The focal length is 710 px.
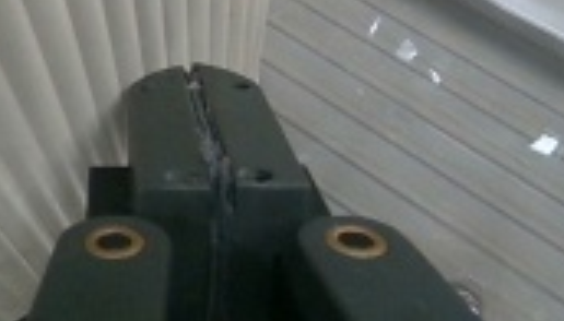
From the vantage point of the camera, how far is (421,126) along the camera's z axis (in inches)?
7.10

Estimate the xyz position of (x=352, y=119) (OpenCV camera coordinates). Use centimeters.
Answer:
(1.6, -1.0, 17.8)

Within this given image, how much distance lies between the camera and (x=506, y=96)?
186 mm

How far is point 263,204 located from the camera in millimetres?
83

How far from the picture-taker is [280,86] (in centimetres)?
17.8

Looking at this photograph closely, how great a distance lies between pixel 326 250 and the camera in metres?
0.07

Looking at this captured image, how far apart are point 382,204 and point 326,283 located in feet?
0.34

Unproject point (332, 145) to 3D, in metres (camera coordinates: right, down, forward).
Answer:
(0.011, -0.004, 0.175)

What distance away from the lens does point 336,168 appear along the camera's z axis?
0.17 m

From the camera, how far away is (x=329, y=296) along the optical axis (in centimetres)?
6.8

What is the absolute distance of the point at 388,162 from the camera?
0.18 meters

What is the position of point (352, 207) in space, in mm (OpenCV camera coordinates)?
(15, 10, 170)

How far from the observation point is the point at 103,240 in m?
0.07
